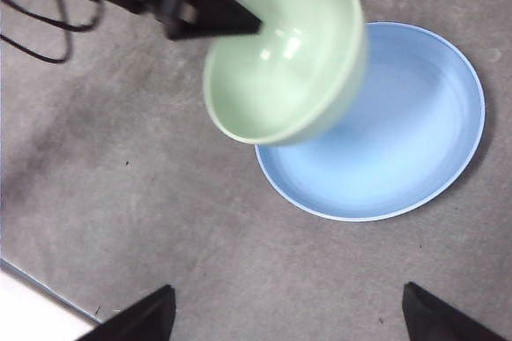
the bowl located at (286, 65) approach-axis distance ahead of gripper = 264 mm.
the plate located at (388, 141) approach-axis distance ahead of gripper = 252 mm.
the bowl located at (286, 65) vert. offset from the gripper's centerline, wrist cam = Up 57 mm.
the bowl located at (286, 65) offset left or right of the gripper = Left 2 mm.
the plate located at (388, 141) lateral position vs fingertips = Right 90 mm.
